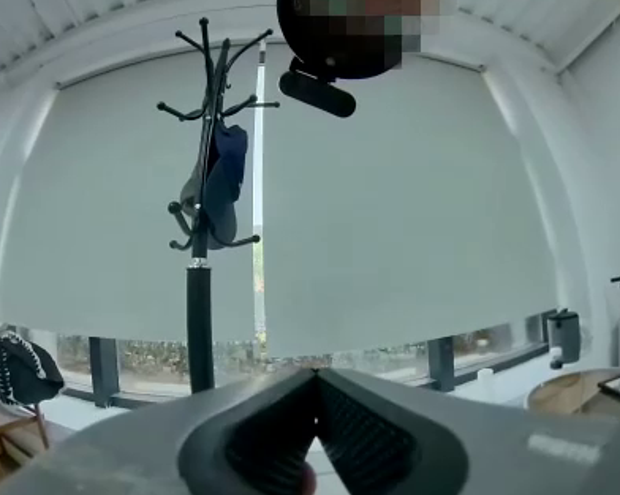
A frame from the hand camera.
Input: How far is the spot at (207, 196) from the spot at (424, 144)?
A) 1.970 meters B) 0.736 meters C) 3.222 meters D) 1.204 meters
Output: D
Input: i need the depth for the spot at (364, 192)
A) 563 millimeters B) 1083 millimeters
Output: B
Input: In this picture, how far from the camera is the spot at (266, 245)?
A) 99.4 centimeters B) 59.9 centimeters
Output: A
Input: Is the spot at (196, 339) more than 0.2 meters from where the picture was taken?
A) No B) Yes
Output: B
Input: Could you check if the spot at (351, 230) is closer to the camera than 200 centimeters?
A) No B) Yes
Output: B
